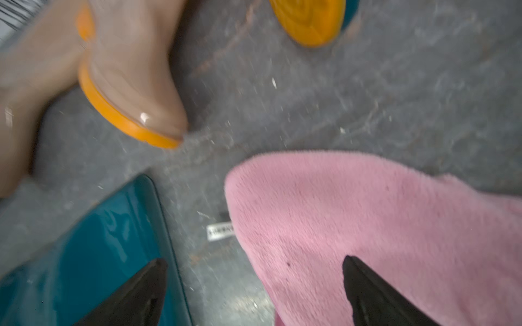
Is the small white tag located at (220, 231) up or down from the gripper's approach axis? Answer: down
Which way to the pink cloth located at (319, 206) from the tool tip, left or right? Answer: right
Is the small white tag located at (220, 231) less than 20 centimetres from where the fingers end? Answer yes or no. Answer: yes
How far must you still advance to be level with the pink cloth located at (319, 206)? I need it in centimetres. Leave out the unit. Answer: 6.3
